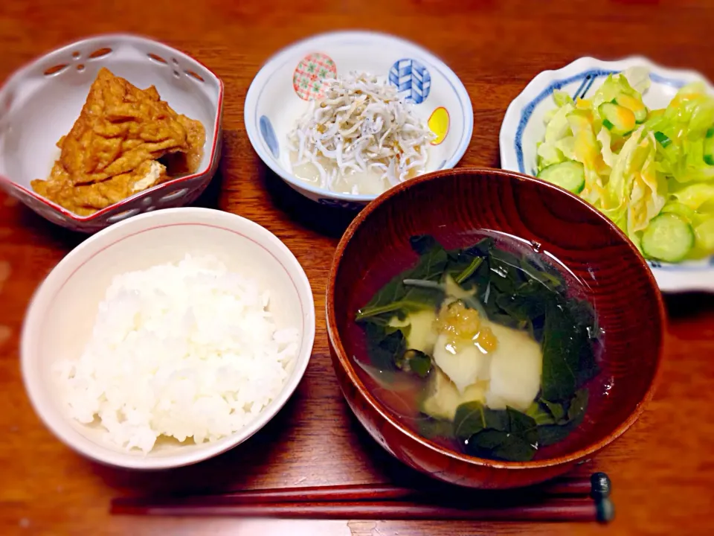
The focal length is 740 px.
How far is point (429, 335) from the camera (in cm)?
28.6
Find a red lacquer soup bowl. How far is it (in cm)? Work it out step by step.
Pixel: (552, 237)
Opposite edges: (341, 243), (657, 368)
Size in pixels = √((657 − 341)² + (368 − 243)²) = 340 px
Physical size ≈ 12.8 cm
Distance from the camera = focal length × physical size / size in pixels = 740 × 12.8 / 340 = 27.9 cm
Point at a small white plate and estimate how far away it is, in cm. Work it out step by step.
Pixel: (345, 58)
Opposite edges: (247, 105), (465, 91)
Size in pixels = √((465 − 247)² + (105 − 91)²) = 218 px
Physical size ≈ 11.6 cm
Distance from the camera = focal length × physical size / size in pixels = 740 × 11.6 / 218 = 39.4 cm
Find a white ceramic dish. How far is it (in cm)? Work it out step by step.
Pixel: (147, 250)
Opposite edges: (24, 377), (285, 248)
Size in pixels = √((285 − 24)² + (377 − 248)²) = 291 px
Physical size ≈ 11.8 cm
Distance from the camera = focal length × physical size / size in pixels = 740 × 11.8 / 291 = 30.0 cm
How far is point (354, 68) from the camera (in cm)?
41.2
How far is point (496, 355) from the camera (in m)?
0.280
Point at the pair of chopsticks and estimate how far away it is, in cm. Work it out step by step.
Pixel: (390, 502)
Opposite edges: (111, 506), (609, 499)
Size in pixels = √((609 − 111)² + (506 − 499)²) = 498 px
Physical size ≈ 19.1 cm
Distance from the camera = focal length × physical size / size in pixels = 740 × 19.1 / 498 = 28.4 cm
